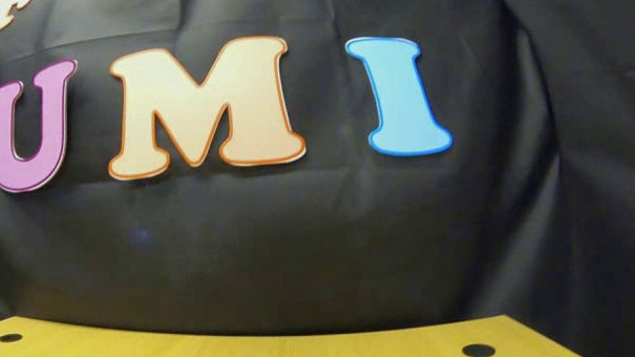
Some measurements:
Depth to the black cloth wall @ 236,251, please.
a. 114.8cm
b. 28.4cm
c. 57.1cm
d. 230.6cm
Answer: c. 57.1cm
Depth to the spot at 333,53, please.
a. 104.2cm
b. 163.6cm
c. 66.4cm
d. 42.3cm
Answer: c. 66.4cm
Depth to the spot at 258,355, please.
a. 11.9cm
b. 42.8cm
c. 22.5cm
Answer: b. 42.8cm
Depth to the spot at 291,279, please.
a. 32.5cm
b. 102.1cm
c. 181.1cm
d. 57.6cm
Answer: d. 57.6cm
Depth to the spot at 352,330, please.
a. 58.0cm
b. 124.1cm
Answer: a. 58.0cm
